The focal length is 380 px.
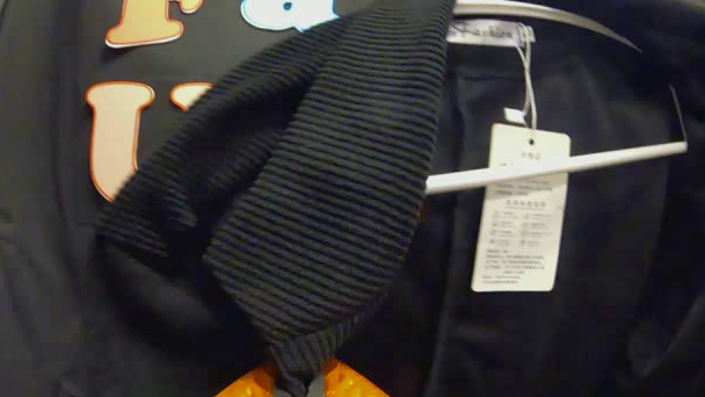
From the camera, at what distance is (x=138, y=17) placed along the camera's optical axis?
637 millimetres

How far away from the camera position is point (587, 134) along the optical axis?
0.495 ft

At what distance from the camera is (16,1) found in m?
0.511

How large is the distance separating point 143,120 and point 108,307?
2.127 feet

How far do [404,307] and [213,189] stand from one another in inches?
3.89

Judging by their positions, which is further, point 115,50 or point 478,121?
point 115,50

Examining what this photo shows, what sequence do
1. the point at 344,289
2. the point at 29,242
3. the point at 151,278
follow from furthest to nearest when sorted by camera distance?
the point at 29,242 > the point at 151,278 > the point at 344,289

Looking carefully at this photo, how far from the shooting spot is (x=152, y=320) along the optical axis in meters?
0.135

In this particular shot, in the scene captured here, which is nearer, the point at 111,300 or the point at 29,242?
the point at 111,300

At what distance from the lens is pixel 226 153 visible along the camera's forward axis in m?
0.142

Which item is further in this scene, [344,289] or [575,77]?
[575,77]

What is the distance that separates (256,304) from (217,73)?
0.710 meters

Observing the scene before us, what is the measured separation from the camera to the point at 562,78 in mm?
154

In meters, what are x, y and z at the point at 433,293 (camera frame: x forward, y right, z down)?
(0.158, 0.037, 0.047)

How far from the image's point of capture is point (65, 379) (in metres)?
0.613

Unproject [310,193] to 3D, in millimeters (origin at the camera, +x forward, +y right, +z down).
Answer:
(112, -13, -2)

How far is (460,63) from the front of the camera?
0.529ft

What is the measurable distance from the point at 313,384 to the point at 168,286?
0.076 meters

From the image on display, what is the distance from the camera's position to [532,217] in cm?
15.5

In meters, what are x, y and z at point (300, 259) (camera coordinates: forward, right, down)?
(0.108, -0.015, 0.021)

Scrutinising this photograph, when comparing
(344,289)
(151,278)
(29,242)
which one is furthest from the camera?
(29,242)

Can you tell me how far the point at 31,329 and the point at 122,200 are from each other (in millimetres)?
857

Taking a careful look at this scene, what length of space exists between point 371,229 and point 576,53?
152 mm
